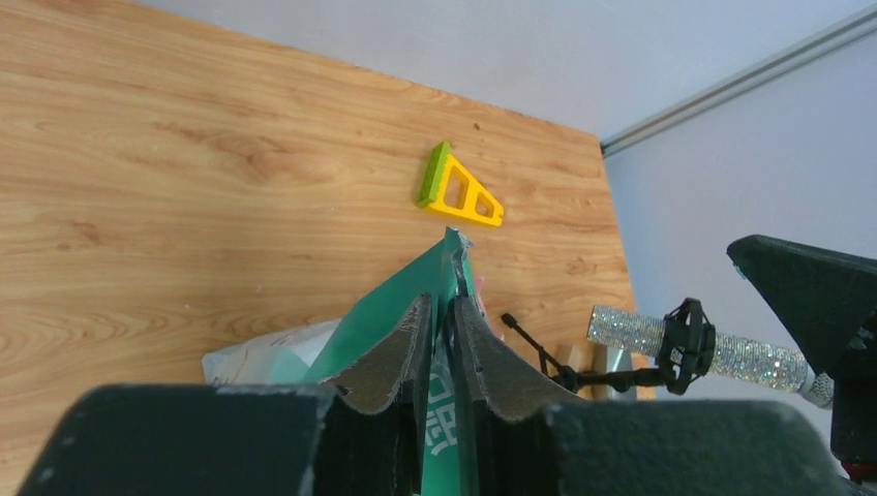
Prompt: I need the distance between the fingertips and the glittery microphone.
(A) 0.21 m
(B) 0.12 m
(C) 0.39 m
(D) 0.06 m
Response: (C) 0.39 m

